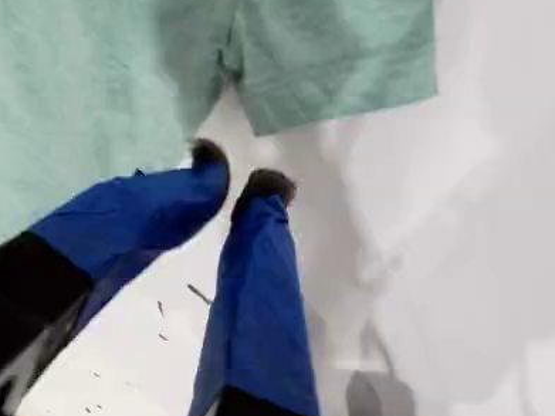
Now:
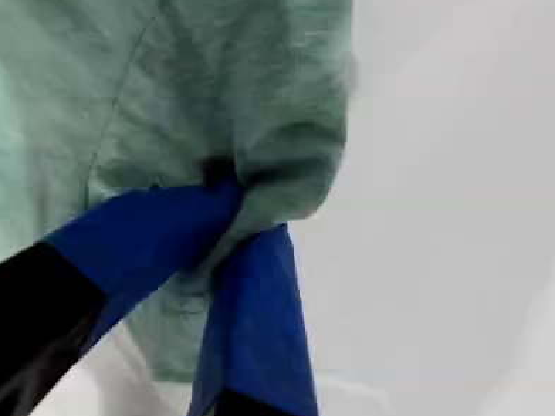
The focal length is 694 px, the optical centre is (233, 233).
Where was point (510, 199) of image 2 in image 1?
out of view
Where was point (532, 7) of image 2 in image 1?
out of view
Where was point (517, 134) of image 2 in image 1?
out of view
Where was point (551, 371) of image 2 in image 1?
out of view
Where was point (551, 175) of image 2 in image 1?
out of view
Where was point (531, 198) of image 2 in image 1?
out of view
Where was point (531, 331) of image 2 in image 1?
out of view
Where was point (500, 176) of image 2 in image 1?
out of view
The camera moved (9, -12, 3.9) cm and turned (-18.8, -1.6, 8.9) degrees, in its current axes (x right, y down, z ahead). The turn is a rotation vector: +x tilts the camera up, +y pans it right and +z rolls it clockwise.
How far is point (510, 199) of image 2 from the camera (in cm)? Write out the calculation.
Same point in image 1: out of view, so can't triangulate
Estimated depth ≈ 17.2 cm
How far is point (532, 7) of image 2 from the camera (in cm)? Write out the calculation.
Same point in image 1: out of view, so can't triangulate
Estimated depth ≈ 14.4 cm
